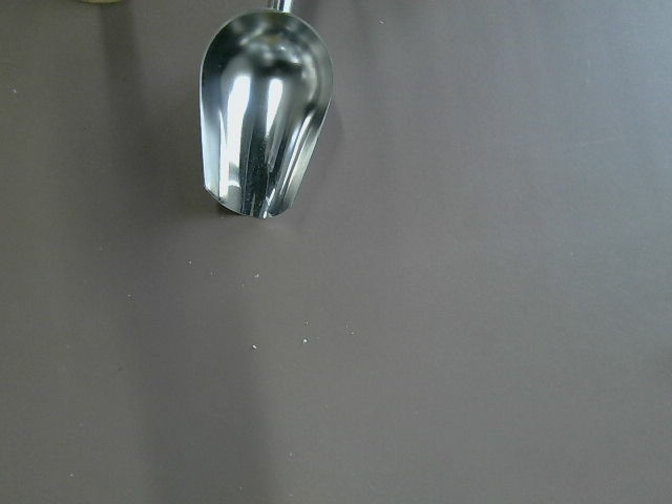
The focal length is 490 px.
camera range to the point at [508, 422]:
14.9in.
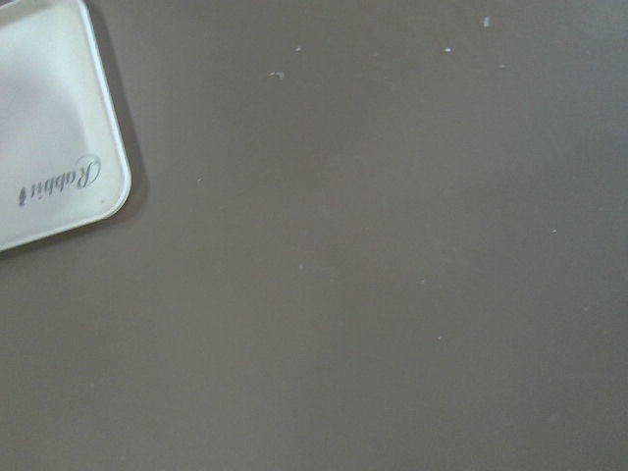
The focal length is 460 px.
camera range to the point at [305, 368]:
14.4in.
